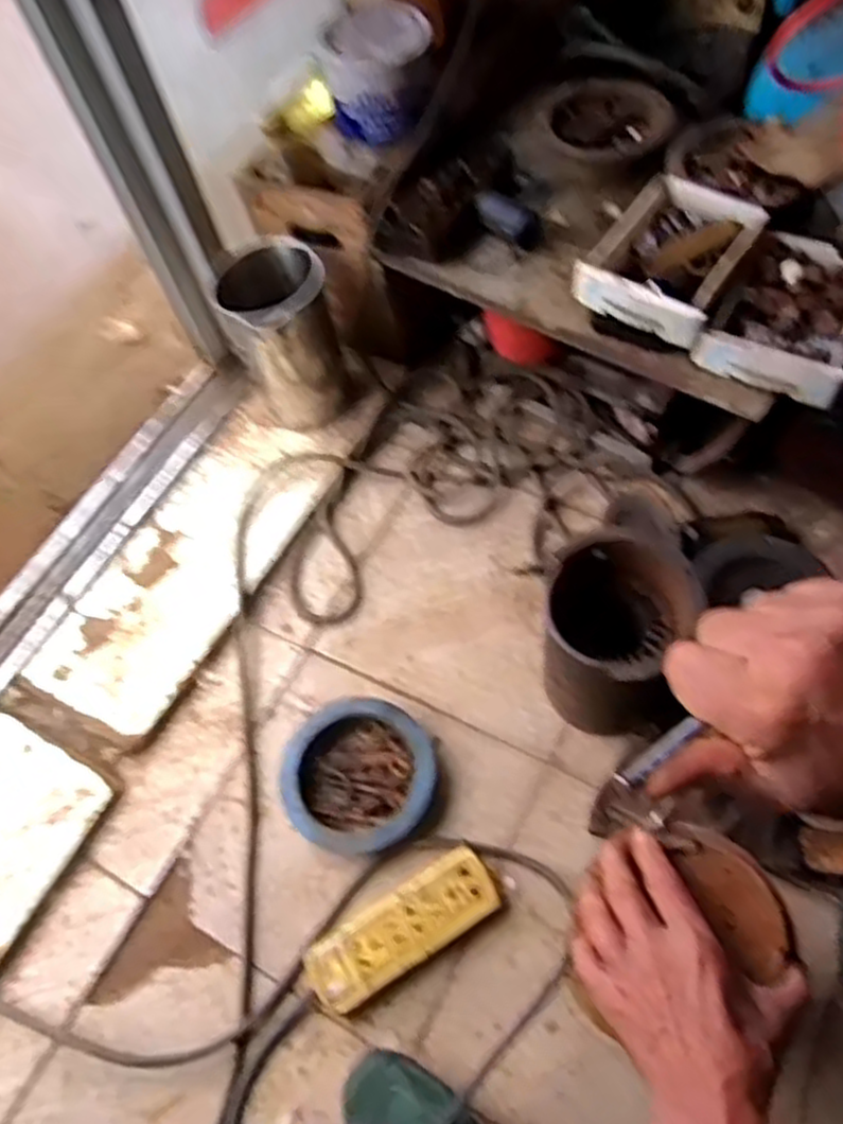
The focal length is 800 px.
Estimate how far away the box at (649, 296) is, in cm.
79.0
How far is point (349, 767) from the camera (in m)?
0.836
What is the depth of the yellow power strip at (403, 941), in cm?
75.3
